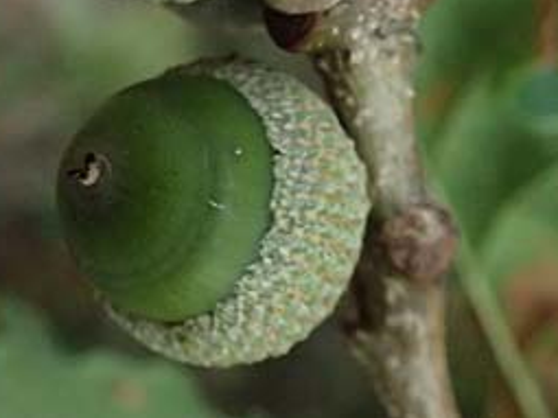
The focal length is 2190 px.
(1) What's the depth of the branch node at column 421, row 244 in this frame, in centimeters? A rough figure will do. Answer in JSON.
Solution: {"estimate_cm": 13}
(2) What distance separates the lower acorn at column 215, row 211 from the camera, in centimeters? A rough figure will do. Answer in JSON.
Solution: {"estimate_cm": 12}
